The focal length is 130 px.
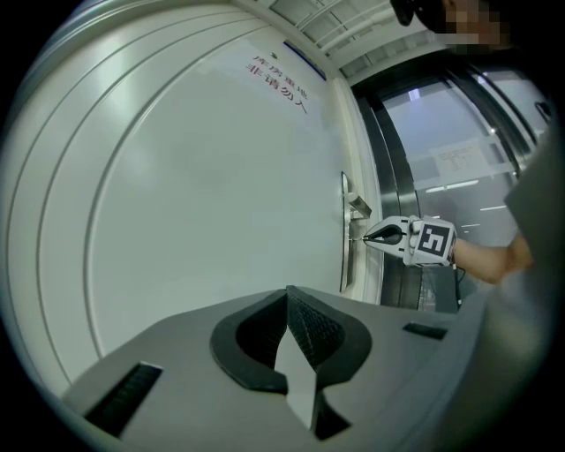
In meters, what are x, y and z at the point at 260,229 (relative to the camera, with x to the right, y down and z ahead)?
(-0.031, 0.008, 0.179)

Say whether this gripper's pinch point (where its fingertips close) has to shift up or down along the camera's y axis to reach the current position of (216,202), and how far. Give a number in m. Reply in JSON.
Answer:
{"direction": "up", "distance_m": 0.078}

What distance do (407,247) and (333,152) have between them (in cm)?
31.8

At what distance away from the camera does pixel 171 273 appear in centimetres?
10.5

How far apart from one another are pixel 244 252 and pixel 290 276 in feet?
0.289

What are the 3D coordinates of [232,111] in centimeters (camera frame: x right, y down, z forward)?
(-7.9, -17.3, 16.1)

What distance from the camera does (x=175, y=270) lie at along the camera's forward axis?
0.108 m

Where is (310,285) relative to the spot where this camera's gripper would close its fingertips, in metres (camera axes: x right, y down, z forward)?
(0.041, 0.063, 0.123)

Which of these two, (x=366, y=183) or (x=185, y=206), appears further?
(x=366, y=183)

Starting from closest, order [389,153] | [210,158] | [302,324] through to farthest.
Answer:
[302,324] < [210,158] < [389,153]

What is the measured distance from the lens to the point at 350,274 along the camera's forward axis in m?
0.331

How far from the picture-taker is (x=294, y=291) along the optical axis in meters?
0.097

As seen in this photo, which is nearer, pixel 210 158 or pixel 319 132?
pixel 210 158

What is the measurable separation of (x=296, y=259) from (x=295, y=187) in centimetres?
12.5

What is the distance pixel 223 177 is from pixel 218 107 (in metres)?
0.118

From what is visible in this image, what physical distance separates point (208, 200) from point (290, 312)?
140 mm

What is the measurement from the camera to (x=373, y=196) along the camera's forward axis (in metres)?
0.417

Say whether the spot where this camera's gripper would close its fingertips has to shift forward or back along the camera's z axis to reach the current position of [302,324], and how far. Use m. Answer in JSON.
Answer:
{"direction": "back", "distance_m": 0.029}

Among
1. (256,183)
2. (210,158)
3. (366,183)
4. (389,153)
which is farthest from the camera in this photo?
(389,153)

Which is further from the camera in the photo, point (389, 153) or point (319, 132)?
point (389, 153)

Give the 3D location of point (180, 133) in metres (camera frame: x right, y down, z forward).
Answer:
(-0.123, -0.107, 0.116)

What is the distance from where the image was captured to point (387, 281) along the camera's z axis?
498 millimetres

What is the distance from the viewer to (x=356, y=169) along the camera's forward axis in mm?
429

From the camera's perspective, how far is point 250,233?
6.64 inches

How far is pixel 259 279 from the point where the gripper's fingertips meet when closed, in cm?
7.5

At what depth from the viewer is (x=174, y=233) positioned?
0.367 feet

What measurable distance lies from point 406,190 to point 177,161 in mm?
944
